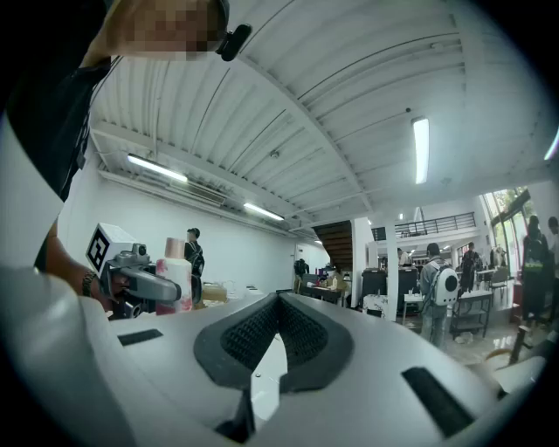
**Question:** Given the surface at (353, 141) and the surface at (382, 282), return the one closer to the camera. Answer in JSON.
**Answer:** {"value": "surface at (353, 141)"}

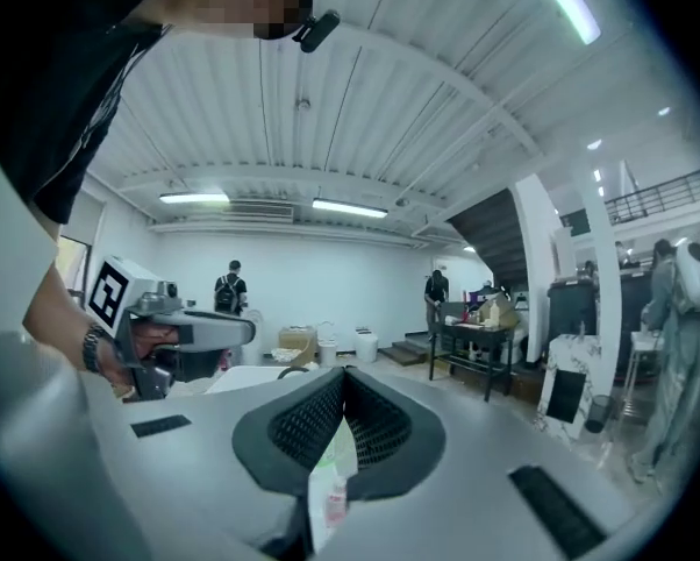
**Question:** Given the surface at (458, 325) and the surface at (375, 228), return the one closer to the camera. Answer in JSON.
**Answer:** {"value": "surface at (458, 325)"}

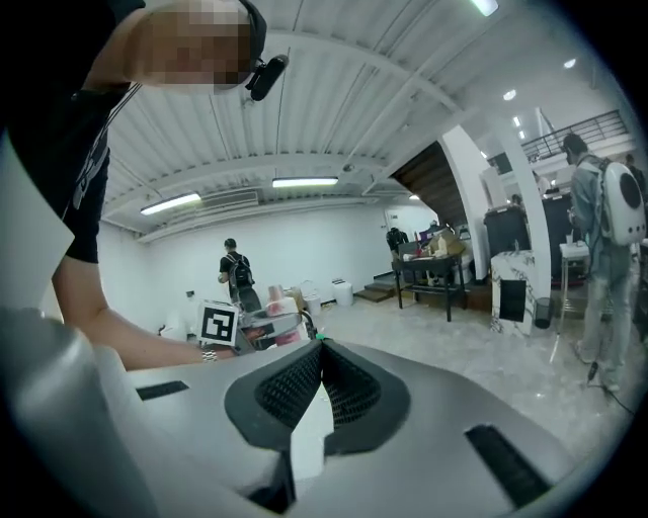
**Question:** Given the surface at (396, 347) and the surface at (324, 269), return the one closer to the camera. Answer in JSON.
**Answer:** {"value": "surface at (396, 347)"}

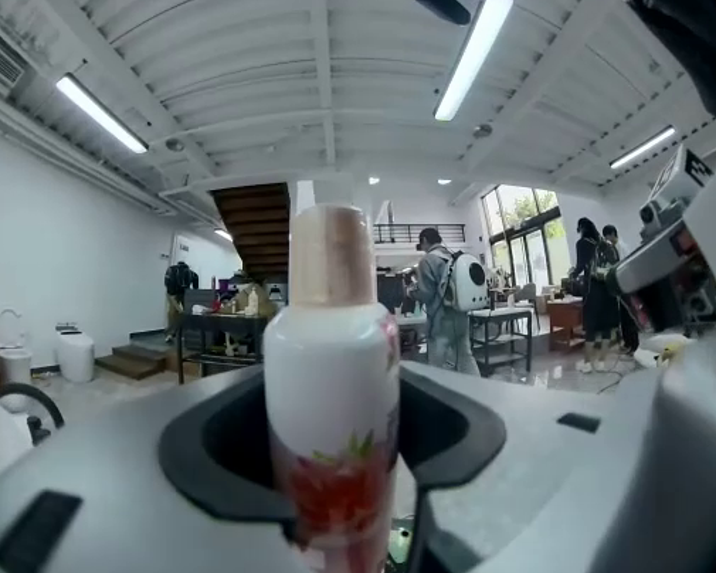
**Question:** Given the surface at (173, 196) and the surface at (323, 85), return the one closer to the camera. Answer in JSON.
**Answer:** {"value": "surface at (323, 85)"}

